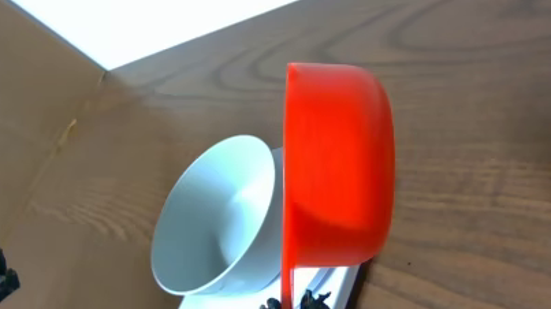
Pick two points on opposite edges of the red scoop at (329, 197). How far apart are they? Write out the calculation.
Physical size ≈ 2.5 cm
Edges: (283, 197), (393, 199)
Size in pixels = √((393 − 283)² + (199 − 197)²) = 110 px
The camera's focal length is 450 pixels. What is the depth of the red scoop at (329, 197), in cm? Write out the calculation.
Distance = focal length × physical size / size in pixels = 450 × 2.5 / 110 = 10.2 cm
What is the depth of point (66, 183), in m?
0.808
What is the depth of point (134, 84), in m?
0.830
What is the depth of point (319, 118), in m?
0.097
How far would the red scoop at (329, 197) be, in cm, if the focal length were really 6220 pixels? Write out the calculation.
Distance = focal length × physical size / size in pixels = 6220 × 2.5 / 110 = 141.4 cm
